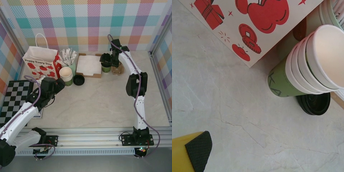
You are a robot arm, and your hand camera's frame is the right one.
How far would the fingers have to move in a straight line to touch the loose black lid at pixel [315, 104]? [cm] 25.2
